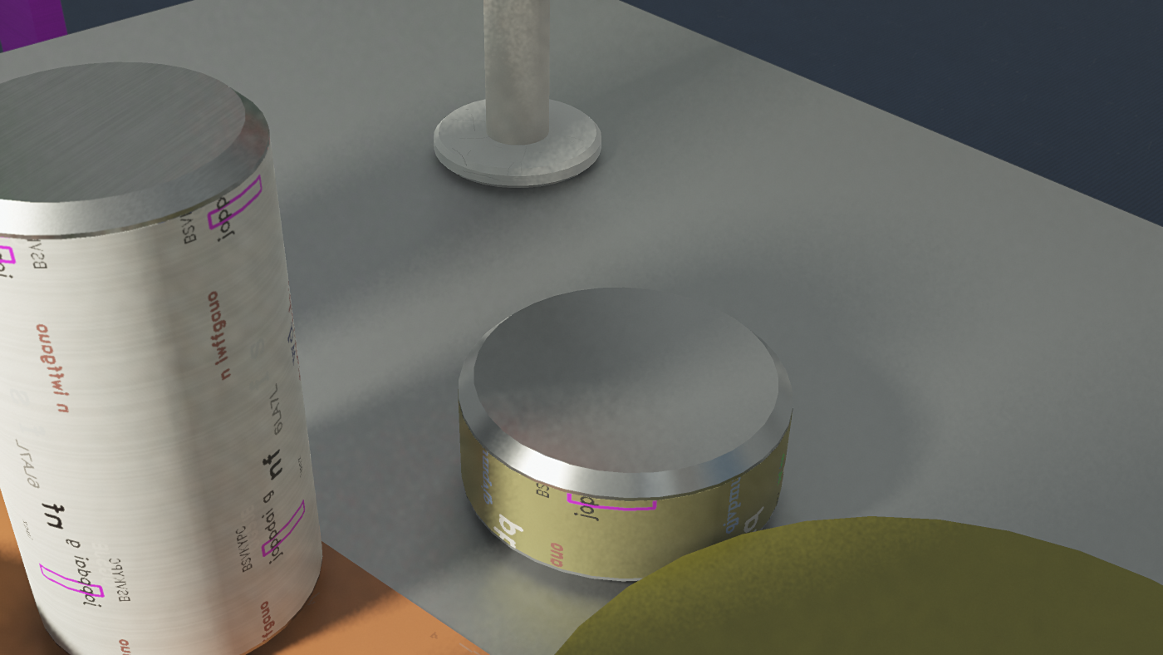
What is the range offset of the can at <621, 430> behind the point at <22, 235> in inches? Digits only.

3.6

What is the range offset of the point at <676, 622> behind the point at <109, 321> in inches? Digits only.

2.3

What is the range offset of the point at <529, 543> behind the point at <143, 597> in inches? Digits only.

1.7

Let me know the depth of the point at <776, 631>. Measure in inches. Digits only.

11.9

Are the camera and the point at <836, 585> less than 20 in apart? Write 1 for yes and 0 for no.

1

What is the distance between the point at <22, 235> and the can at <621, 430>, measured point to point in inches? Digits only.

5.7

